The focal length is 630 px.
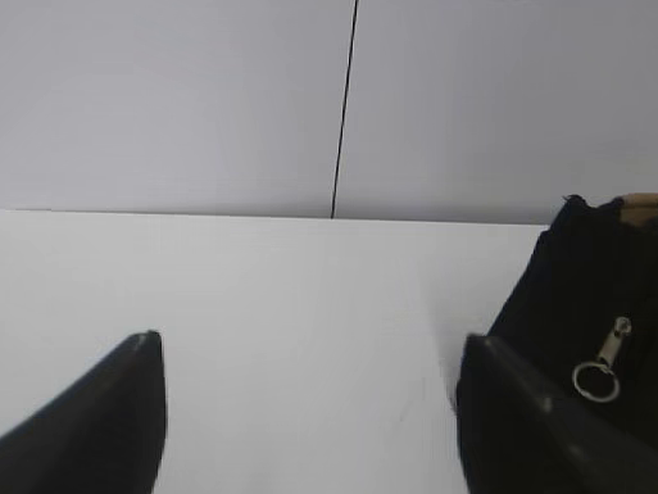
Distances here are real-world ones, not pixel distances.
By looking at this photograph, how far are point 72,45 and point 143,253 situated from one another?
0.632 feet

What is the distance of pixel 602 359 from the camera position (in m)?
0.371

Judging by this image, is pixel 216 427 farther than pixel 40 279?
No

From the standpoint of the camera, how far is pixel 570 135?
0.626 m

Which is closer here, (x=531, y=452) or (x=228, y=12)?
(x=531, y=452)

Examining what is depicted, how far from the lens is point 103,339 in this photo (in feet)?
1.623

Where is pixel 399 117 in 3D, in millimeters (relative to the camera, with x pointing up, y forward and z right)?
(123, 596, 67)

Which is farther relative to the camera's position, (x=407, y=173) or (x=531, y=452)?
(x=407, y=173)

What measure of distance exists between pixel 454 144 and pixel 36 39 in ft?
1.283

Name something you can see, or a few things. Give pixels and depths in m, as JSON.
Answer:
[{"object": "bag", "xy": [580, 311], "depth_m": 0.371}]

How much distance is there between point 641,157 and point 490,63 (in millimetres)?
201

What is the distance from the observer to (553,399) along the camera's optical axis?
96 mm

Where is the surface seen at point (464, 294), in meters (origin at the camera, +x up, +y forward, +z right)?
(-0.042, 0.571, 0.120)

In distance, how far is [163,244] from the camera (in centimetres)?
59.5

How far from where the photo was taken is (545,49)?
0.565 m

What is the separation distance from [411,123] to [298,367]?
259 millimetres

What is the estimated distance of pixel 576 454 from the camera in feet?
0.268

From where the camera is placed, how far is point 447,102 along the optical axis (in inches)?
23.22
